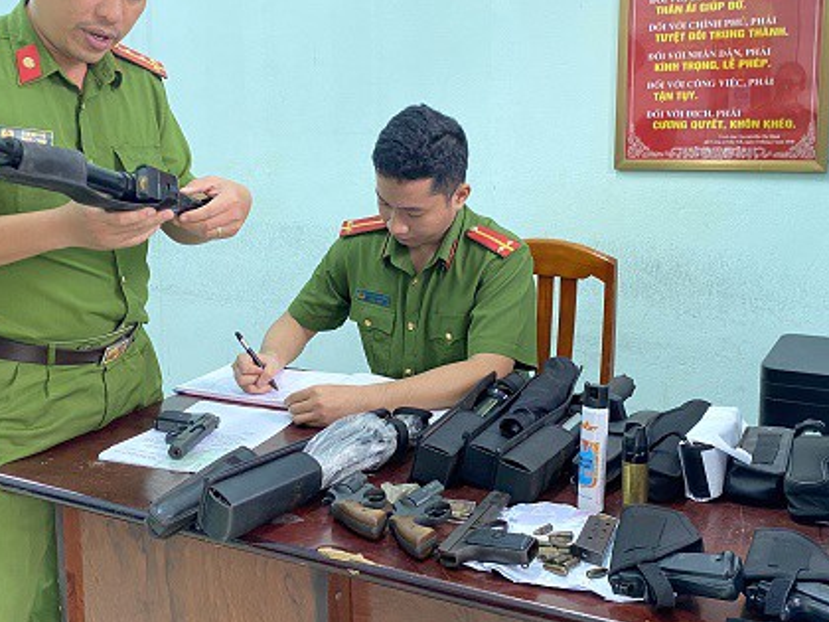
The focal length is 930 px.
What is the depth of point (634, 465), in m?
1.232
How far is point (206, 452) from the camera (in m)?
1.494
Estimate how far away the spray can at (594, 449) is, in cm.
122.1
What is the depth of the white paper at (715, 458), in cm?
125.3
